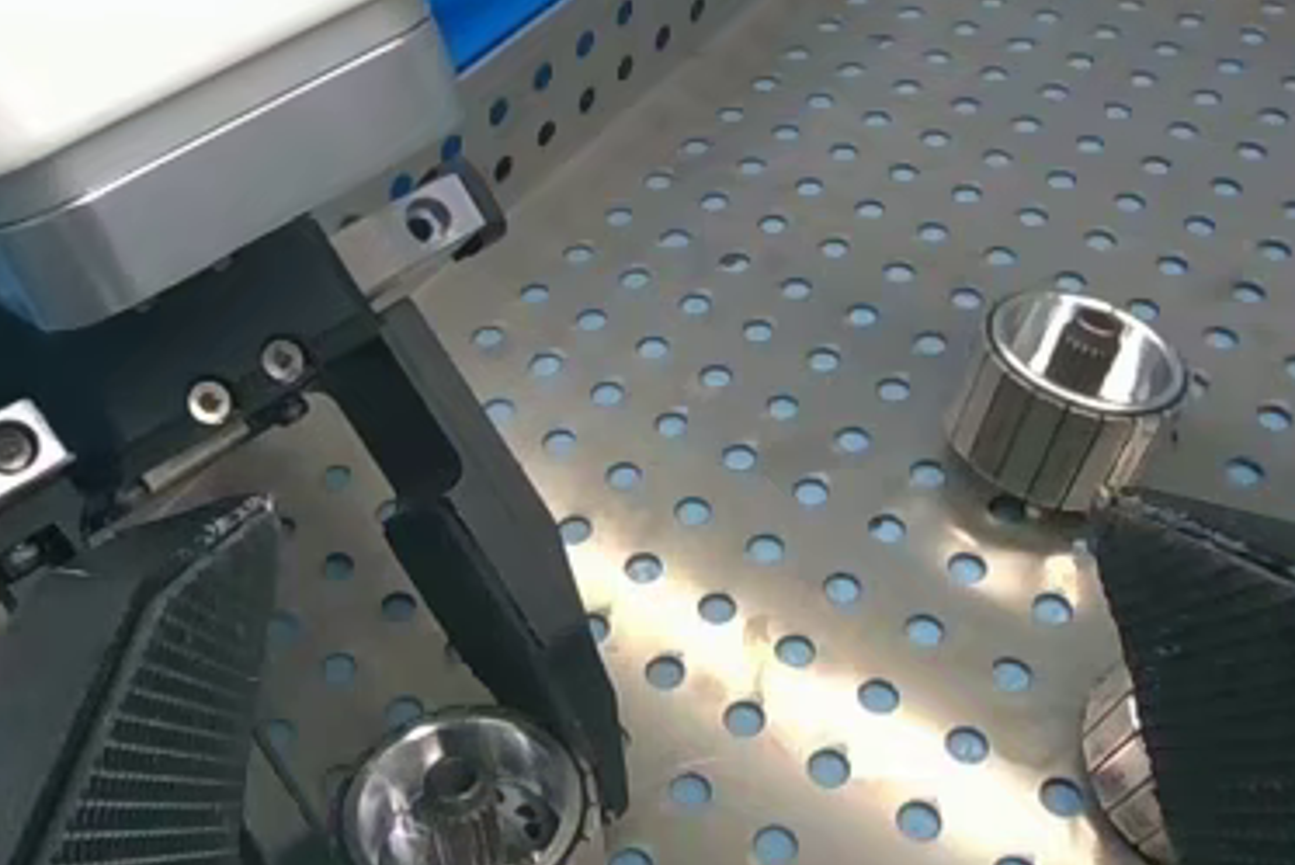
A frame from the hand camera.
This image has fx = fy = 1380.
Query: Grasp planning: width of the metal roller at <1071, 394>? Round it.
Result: 0.03 m
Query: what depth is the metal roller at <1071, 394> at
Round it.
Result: 0.24 m
